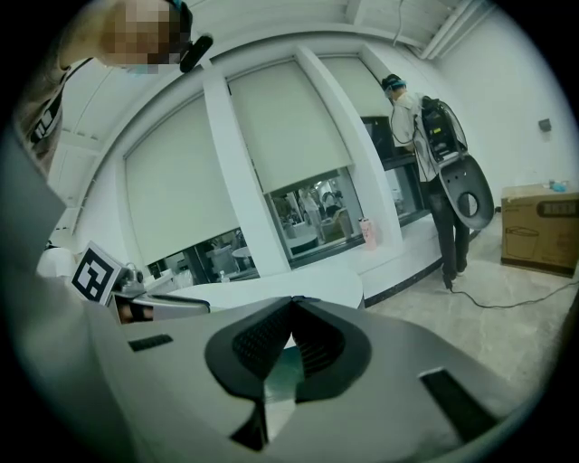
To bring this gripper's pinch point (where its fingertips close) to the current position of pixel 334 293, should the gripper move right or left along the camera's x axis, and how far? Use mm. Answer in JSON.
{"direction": "right", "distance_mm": 217}

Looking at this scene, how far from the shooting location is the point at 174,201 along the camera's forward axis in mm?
1074

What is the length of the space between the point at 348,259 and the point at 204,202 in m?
1.298

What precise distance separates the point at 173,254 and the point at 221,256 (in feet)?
1.722

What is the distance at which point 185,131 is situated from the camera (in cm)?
100.1

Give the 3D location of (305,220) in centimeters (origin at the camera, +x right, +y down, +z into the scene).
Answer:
(14.1, -9.0, 129.7)

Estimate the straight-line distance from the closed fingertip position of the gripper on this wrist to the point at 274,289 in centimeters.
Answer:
82.9

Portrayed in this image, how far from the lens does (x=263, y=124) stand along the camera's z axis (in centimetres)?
99.8

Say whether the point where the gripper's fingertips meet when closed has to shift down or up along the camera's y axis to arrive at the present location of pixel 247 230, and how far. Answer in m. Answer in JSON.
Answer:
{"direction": "up", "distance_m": 0.049}

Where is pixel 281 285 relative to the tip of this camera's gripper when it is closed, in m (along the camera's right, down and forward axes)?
(-0.051, 0.315, 0.752)

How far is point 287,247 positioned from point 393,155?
1.417 metres

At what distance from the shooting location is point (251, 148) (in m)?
1.024

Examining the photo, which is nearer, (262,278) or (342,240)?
(262,278)

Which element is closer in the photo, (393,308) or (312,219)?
(393,308)

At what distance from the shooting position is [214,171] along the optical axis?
3.391 feet

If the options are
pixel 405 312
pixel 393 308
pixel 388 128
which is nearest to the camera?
pixel 405 312

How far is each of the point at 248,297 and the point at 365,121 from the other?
1805 millimetres

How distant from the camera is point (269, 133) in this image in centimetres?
100.6

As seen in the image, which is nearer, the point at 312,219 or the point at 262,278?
the point at 262,278

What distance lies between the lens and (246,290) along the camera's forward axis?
0.878m

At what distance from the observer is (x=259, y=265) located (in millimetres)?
955

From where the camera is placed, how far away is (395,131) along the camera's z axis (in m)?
0.703

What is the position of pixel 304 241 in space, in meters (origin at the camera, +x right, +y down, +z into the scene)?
(0.135, 0.121, 1.322)

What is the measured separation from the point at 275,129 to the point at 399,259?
145.6cm

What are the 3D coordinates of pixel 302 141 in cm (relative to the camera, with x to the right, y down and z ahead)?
(9.8, -72.3, 100.4)

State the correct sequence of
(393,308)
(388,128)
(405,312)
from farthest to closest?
(388,128) > (393,308) > (405,312)

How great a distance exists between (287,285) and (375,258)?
67.2 cm
